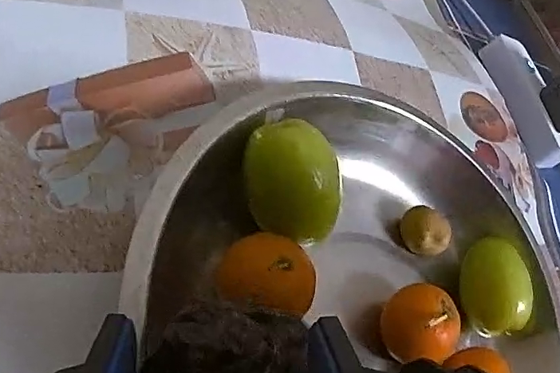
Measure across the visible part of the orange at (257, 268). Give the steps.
Actual size ~ 3.4 cm
Endpoints: (221, 260), (315, 281)
Size in the image = sqrt((315 - 221)**2 + (281 - 260)**2) = 96 px
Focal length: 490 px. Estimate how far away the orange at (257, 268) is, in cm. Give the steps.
Depth = focal length * actual size / size in the image = 490 * 3.4 / 96 = 17.4 cm
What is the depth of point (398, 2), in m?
0.348
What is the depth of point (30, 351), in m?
0.146
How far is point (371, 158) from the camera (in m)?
0.233
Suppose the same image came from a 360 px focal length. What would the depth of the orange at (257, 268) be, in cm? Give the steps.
Depth = focal length * actual size / size in the image = 360 * 3.4 / 96 = 12.8 cm
